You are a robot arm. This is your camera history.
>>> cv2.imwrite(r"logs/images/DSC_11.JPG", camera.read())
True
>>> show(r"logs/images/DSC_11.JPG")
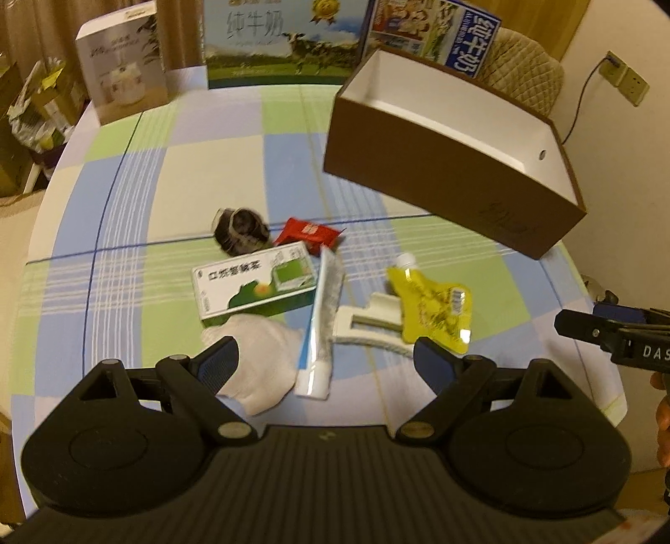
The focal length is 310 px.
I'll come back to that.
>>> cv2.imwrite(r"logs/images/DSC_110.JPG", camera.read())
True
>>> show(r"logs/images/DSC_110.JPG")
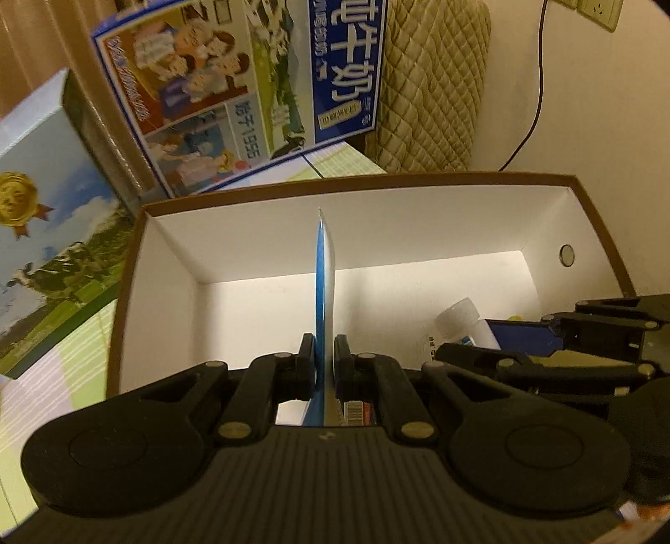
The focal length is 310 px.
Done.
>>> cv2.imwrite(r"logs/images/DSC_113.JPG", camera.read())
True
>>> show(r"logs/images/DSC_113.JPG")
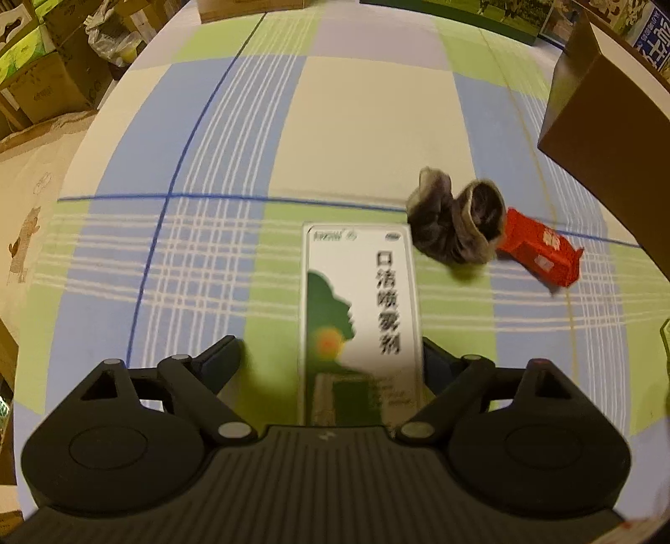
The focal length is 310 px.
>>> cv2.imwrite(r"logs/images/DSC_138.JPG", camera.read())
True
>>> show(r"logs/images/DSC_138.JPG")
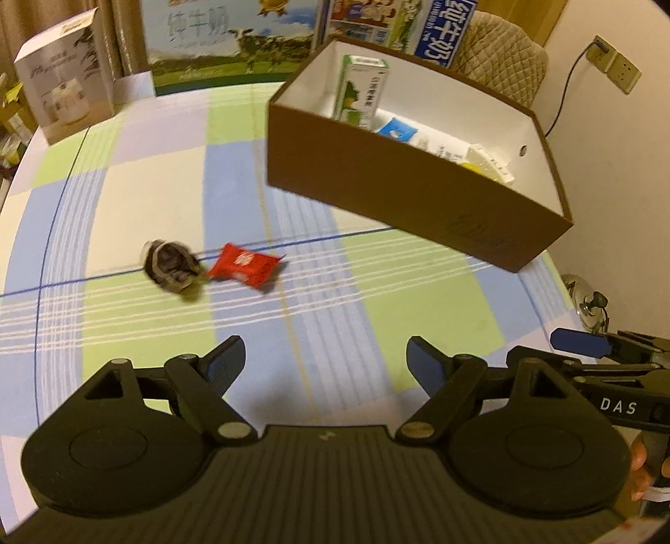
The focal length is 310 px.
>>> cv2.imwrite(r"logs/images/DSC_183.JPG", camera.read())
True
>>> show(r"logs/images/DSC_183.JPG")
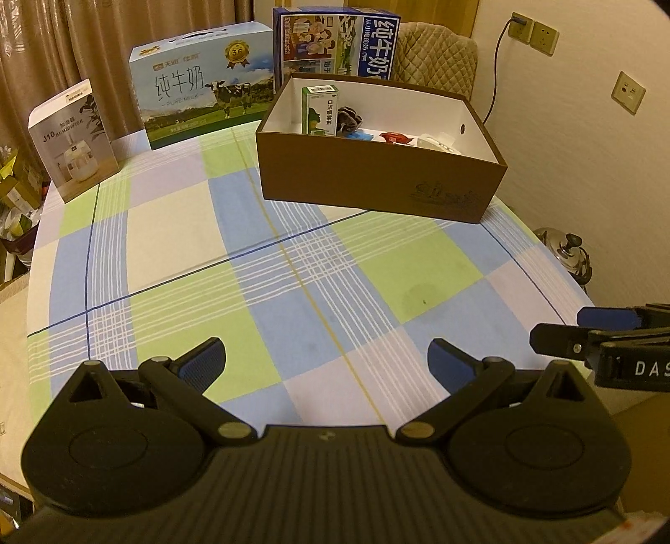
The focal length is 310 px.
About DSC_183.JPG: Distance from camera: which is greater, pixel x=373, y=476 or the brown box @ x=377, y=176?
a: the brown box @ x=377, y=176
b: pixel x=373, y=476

a

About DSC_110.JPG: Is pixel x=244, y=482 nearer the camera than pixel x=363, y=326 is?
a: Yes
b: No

a

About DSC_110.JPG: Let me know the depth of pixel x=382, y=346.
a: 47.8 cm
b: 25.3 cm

b

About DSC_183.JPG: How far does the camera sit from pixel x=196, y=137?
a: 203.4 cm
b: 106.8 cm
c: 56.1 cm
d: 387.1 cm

c

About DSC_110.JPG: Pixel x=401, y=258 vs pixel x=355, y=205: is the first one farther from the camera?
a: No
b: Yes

b

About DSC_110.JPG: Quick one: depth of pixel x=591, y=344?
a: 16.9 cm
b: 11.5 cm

b

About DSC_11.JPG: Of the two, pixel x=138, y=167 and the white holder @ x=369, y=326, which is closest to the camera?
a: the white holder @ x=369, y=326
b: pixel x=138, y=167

a

